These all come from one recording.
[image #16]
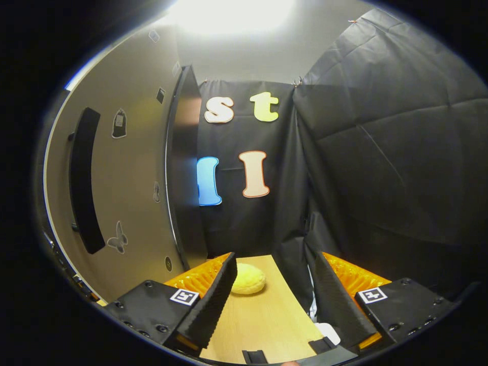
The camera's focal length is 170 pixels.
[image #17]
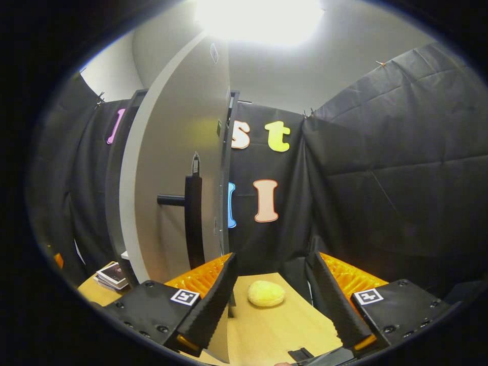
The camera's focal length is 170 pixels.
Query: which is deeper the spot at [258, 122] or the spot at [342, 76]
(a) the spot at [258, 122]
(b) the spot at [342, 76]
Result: b
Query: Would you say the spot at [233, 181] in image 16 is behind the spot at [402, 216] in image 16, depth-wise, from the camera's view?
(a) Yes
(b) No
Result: a
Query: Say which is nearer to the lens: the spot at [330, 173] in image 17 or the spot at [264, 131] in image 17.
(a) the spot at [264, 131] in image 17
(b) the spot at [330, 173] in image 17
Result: b
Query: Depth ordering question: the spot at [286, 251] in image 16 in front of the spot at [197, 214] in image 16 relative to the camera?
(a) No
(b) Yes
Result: a
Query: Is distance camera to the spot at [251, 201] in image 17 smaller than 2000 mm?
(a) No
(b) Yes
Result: b
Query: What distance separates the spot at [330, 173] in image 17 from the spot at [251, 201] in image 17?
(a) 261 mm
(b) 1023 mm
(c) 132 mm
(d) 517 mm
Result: d
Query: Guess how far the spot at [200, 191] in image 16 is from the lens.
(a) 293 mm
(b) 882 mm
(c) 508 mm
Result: b
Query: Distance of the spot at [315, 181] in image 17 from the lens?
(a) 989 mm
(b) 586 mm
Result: a
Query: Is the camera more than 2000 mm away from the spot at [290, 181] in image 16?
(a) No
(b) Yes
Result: a
